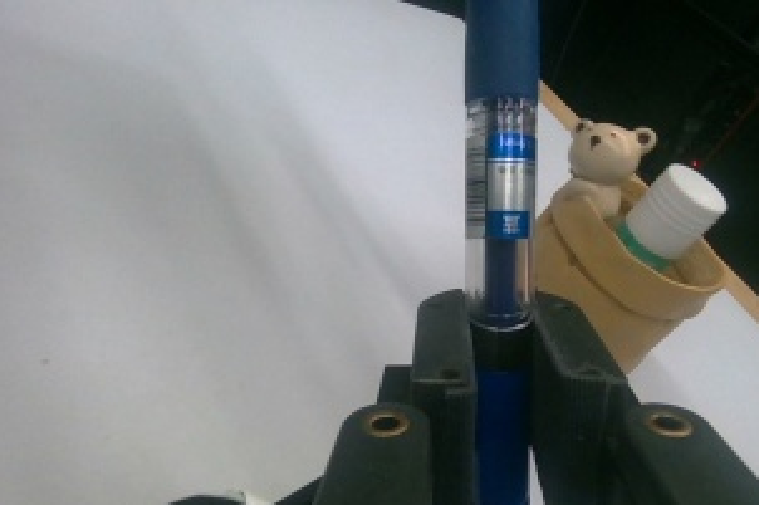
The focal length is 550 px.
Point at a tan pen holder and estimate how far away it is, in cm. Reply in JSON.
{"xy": [634, 300], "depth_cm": 20.7}
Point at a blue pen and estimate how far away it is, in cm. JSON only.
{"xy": [513, 109], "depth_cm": 8.6}
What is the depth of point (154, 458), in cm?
15.6
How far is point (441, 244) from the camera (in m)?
0.292
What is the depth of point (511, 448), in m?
0.090
